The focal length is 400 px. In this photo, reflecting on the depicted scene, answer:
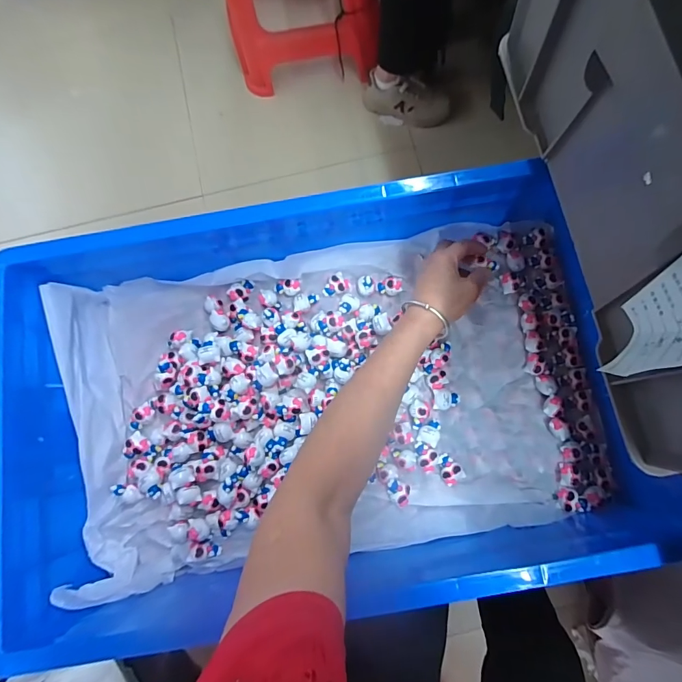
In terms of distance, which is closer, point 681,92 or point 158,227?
point 681,92

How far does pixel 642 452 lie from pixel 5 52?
191.3 centimetres

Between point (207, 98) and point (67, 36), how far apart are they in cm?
51.3

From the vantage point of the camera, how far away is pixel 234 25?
106.1cm

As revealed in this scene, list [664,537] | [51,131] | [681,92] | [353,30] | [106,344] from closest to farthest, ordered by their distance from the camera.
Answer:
[681,92]
[664,537]
[106,344]
[353,30]
[51,131]

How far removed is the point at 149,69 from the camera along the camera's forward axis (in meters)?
1.256

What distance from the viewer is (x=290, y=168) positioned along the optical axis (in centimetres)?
119.1

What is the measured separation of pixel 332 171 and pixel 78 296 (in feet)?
2.734

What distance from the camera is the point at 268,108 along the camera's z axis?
1192 mm

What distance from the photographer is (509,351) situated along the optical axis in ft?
1.595

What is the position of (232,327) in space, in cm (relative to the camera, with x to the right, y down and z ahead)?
(-13.7, -1.7, 54.5)

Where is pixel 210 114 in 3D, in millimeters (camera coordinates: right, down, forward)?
(-365, -651, 1213)

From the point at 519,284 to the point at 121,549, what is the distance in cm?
57.6

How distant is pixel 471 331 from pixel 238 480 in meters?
0.337

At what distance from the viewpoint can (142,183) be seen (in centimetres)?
120.3

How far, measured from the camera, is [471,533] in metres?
0.438

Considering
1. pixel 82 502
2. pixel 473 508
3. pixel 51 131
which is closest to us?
pixel 473 508

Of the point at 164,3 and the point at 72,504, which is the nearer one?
the point at 72,504

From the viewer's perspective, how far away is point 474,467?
0.468 metres

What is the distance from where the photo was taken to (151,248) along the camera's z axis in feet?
1.782

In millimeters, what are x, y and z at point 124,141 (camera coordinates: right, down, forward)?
(-613, -575, 1243)

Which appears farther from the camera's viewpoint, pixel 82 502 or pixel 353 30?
pixel 353 30

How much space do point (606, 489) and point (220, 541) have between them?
45.3 cm
